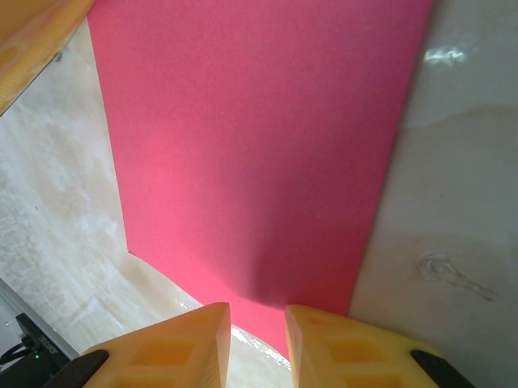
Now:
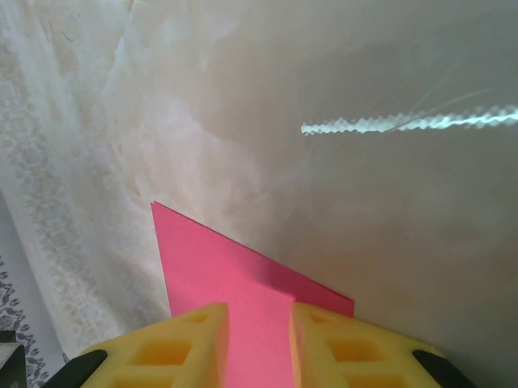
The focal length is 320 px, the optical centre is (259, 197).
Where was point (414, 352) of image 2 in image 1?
on the gripper
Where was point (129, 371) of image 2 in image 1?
on the gripper
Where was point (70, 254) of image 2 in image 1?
out of view
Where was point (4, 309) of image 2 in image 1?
out of view
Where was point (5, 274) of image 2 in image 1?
out of view
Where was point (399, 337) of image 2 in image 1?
on the gripper
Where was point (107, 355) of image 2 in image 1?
on the gripper
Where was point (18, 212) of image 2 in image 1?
out of view
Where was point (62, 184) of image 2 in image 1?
out of view
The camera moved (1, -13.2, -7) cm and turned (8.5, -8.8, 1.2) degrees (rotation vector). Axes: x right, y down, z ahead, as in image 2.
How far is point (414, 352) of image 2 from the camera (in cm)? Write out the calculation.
Same point in image 1: it moves with the camera, so can't triangulate
Depth by eye: about 6.2 cm
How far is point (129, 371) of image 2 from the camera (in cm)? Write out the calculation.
Same point in image 1: it moves with the camera, so can't triangulate
Depth by eye: about 5.7 cm
